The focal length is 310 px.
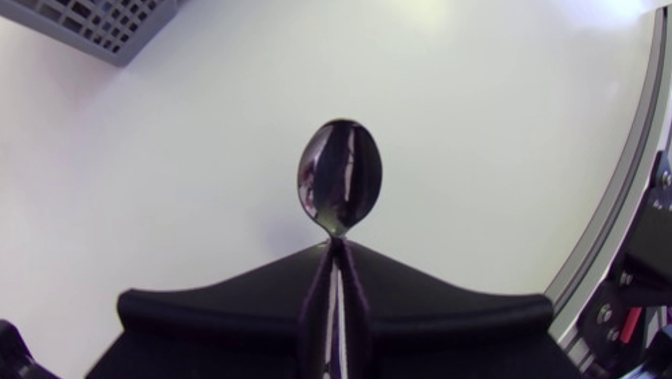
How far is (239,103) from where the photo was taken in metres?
0.139

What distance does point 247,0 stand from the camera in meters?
0.132

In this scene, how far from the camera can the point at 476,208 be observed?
0.159m

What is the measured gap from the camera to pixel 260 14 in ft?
0.440

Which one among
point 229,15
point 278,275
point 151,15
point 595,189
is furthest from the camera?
point 595,189

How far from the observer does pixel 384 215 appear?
153mm

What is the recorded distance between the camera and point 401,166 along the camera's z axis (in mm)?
151

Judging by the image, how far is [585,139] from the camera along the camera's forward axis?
0.166 m

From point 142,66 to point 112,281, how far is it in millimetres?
124

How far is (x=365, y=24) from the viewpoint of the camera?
0.141 metres

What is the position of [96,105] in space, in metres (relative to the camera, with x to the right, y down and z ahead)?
(-0.135, -0.044, 0.128)

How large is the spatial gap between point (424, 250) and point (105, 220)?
0.179 meters

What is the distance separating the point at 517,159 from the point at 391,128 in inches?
3.29

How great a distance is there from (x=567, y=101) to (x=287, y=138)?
18.9cm

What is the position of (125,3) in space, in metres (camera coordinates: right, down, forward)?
(-0.092, -0.079, 0.091)

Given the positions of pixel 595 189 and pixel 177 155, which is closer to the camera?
pixel 177 155

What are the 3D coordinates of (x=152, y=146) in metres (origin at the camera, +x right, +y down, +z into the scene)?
(-0.094, -0.021, 0.135)

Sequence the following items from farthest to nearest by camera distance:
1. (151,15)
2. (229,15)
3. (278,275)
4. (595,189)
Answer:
1. (595,189)
2. (229,15)
3. (151,15)
4. (278,275)

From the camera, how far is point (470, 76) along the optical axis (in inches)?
5.92

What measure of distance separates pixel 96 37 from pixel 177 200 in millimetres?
91

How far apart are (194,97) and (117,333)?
0.157 meters

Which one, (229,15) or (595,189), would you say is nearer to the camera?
(229,15)

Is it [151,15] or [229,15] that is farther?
[229,15]
